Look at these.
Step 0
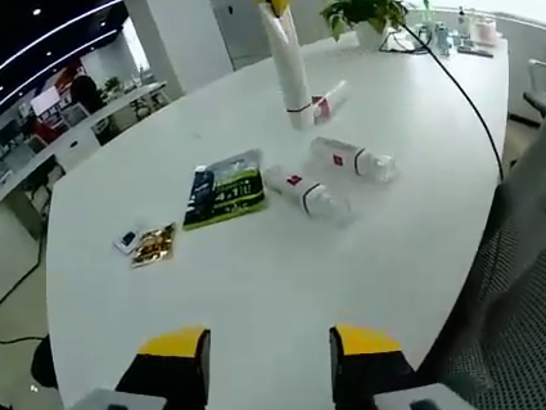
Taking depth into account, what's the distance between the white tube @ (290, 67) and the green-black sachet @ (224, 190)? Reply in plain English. Best guess: 192 mm.
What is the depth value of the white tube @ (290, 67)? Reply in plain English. 311 mm.
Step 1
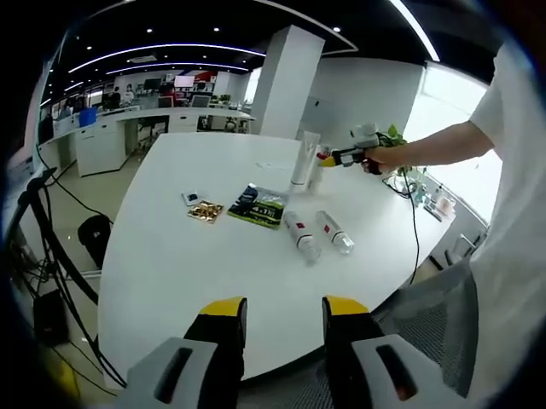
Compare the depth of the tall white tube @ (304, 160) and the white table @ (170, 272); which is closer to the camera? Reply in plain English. The white table, I think.
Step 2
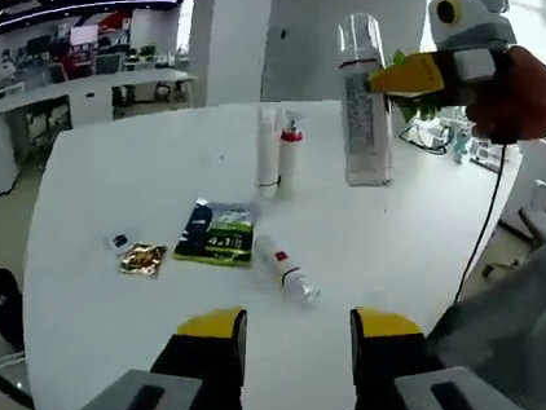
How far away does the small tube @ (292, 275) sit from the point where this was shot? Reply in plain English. Estimated at 336 mm.
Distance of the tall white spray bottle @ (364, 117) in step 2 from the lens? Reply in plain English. It's about 150 mm away.
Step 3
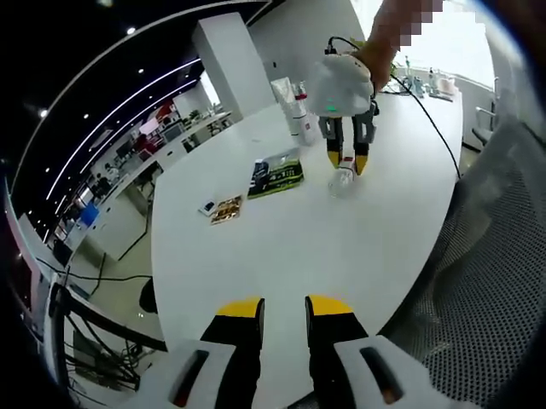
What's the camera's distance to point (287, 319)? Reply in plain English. 168 mm, roughly.
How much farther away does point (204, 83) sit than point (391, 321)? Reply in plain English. About 3953 mm.
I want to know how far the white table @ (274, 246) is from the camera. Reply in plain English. It's 244 mm away.
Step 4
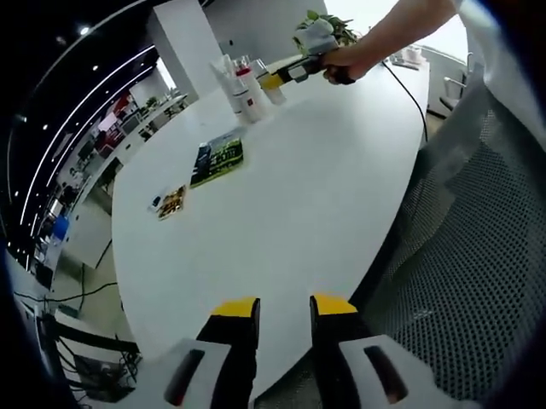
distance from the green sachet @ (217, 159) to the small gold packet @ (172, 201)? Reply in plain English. Somewhere around 118 mm.
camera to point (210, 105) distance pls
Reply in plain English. Depth: 631 mm.
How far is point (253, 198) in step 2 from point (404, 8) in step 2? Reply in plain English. Best guess: 2715 mm.
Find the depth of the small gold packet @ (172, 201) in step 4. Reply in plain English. Close to 296 mm.
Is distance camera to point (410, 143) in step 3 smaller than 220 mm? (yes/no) No.
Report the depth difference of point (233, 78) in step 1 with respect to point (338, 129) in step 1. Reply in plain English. Just about 1620 mm.
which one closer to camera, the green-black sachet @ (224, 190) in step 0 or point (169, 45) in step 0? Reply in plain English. Going with the green-black sachet @ (224, 190) in step 0.
